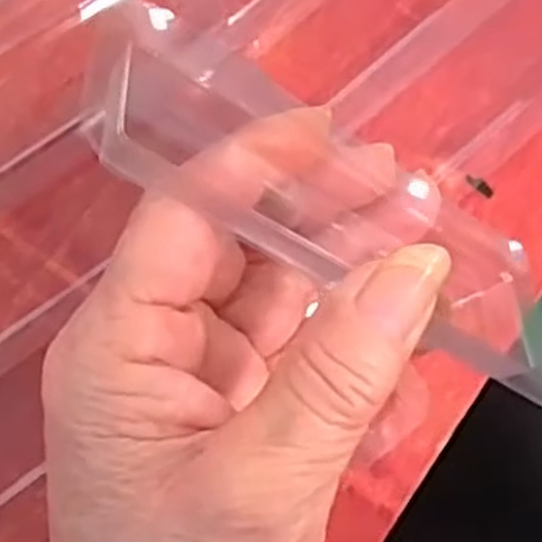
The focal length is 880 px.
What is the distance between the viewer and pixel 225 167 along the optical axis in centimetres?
19.4

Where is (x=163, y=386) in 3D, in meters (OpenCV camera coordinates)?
(-0.022, 0.023, 0.177)

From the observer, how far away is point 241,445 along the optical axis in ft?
0.55

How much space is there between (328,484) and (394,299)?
3.7 cm

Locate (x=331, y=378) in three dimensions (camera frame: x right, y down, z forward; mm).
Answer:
(11, 20, 169)

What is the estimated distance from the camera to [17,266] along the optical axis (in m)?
0.26

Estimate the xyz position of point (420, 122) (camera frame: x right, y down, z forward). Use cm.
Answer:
(4.6, -4.6, 27.5)

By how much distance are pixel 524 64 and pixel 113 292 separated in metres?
0.16

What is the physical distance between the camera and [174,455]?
0.559 feet

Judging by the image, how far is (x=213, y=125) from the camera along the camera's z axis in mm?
194

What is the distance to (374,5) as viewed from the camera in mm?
277

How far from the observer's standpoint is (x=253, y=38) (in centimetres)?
26.8

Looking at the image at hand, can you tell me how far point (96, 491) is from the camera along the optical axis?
6.74 inches

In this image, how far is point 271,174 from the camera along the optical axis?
7.92 inches

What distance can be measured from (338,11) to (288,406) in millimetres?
151
